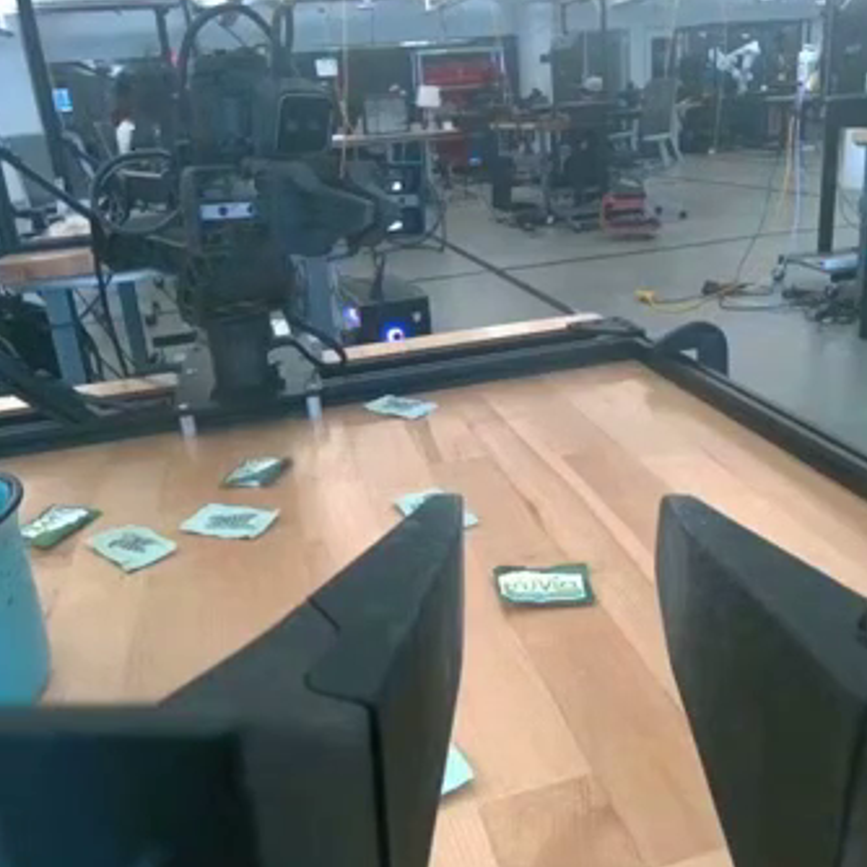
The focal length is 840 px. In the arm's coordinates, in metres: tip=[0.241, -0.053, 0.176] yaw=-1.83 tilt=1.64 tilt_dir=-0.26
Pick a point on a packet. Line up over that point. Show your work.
Packet: at (543, 587)
Where the gripper would land: below the image
Error right in the image ≈ 0.007 m
Error up in the image ≈ 0.291 m
Image right, in the arm's axes = (cos(yaw), sin(yaw)) = (cos(-1.83), sin(-1.83)) = (-0.256, -0.967)
Image up, in the arm's axes = (-sin(yaw), cos(yaw)) = (0.967, -0.256)
Move = error right × image right + error up × image up = 0.007 × (-0.256, -0.967) + 0.291 × (0.967, -0.256) = (0.280, -0.081) m
Target = tip + move = (0.241, -0.053) + (0.280, -0.081) = (0.521, -0.134) m
Length of the move = √(0.280² + (-0.081)²) = 0.291 m
Lined up to begin with (within 0.02 m)? 0.291 ≥ 0.02, so no
